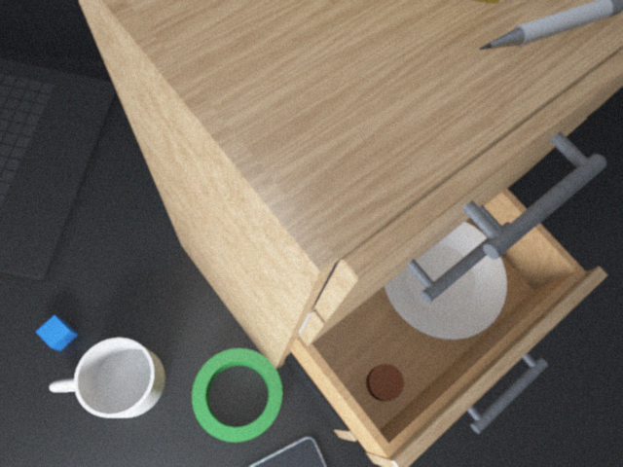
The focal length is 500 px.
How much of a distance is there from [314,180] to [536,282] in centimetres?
45.4

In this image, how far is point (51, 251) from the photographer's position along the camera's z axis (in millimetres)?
673

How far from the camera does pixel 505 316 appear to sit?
0.578 metres

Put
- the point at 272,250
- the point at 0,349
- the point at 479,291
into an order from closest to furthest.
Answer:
the point at 272,250
the point at 479,291
the point at 0,349

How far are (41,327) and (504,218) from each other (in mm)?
572

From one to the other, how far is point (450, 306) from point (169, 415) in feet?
1.219

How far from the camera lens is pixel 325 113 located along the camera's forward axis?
0.779ft

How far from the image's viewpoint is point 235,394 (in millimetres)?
647

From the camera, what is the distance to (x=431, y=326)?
1.825 ft

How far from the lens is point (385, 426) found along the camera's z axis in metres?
0.517

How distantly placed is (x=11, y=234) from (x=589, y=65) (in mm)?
693

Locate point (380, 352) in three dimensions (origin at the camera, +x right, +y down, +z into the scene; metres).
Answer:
(0.076, 0.132, 0.554)

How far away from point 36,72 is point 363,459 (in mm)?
733

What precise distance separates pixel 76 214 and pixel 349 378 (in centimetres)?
44.8

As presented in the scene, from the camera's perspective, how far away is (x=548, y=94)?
0.838 feet

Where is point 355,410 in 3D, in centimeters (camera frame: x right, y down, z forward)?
(4.0, 15.9, 45.0)

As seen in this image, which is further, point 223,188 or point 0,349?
point 0,349

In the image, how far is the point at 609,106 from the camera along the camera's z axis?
113.4 centimetres

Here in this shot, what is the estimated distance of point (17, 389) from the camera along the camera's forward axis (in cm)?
62.2

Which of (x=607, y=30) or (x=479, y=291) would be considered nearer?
(x=607, y=30)

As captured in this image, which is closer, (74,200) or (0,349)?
(0,349)

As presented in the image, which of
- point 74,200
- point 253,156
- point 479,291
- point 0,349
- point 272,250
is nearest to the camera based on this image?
point 253,156

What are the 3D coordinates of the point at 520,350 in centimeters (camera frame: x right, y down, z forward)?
(19.4, 10.9, 46.5)
